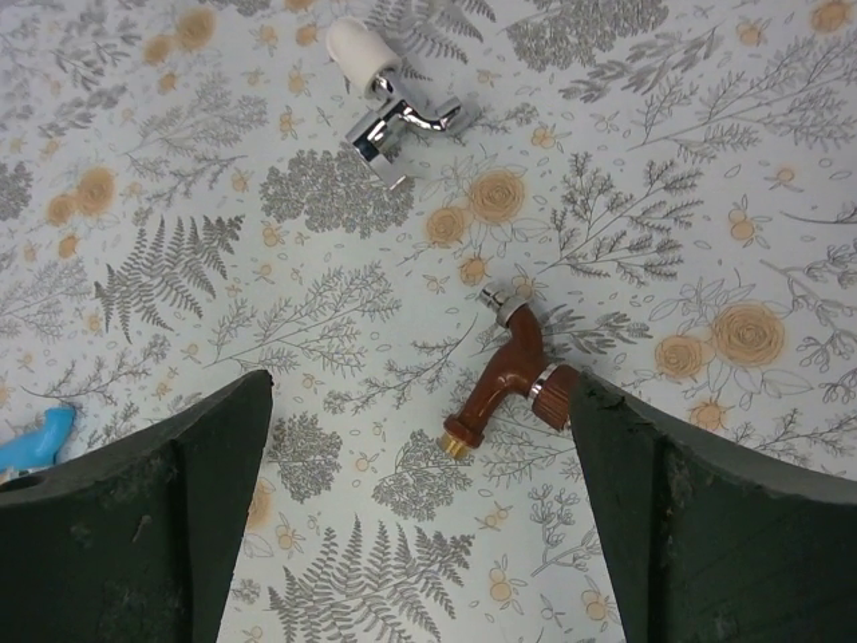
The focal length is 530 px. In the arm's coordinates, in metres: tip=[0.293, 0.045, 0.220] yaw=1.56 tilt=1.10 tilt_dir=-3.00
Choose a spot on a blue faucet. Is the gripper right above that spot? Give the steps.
Blue faucet: pixel (34, 449)
Where the gripper would land: (510, 408)
Offset right in the picture ≈ -0.381 m
Offset up in the picture ≈ -0.027 m
Picture right, in the arm's axes = (cos(yaw), sin(yaw)) = (cos(1.56), sin(1.56)) = (0.011, 1.000)
Picture up, in the arm's axes = (-sin(yaw), cos(yaw)) = (-1.000, 0.011)
Move = offset right * picture right + offset up * picture up = -0.381 * (0.011, 1.000) + (-0.027) * (-1.000, 0.011) = (0.023, -0.381) m
New position = tip + move = (0.293, 0.045) + (0.023, -0.381) = (0.316, -0.336) m
Distance to move = sqrt(0.023^2 + (-0.381)^2) = 0.382 m
Lined up (within 0.02 m)? 0.382 >= 0.02, so no
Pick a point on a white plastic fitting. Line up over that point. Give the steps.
White plastic fitting: pixel (358, 50)
Where the gripper would land: (510, 408)
Offset right in the picture ≈ -0.090 m
Offset up in the picture ≈ 0.249 m
Picture right, in the arm's axes = (cos(yaw), sin(yaw)) = (cos(1.56), sin(1.56)) = (0.011, 1.000)
Picture up, in the arm's axes = (-sin(yaw), cos(yaw)) = (-1.000, 0.011)
Move = offset right * picture right + offset up * picture up = -0.090 * (0.011, 1.000) + 0.249 * (-1.000, 0.011) = (-0.250, -0.087) m
New position = tip + move = (0.293, 0.045) + (-0.250, -0.087) = (0.043, -0.042) m
Distance to move = sqrt((-0.250)^2 + (-0.087)^2) = 0.265 m
Lined up to begin with (within 0.02 m)? 0.265 >= 0.02, so no
